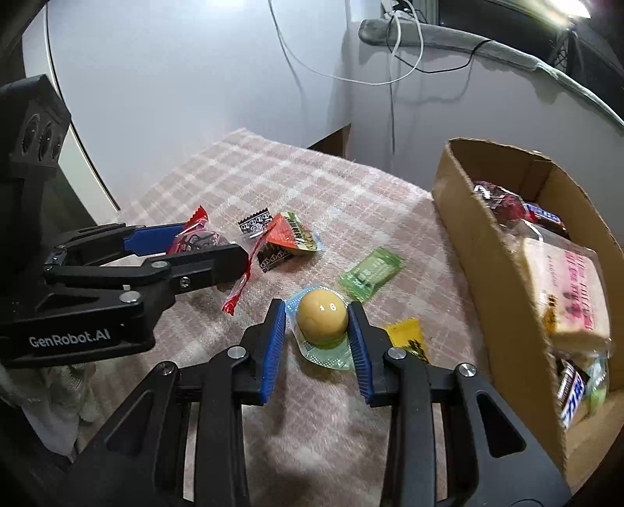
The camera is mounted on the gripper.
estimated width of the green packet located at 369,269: 2.3 cm
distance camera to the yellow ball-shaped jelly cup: 11.2 cm
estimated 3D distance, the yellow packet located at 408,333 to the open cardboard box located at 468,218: 8.2 cm
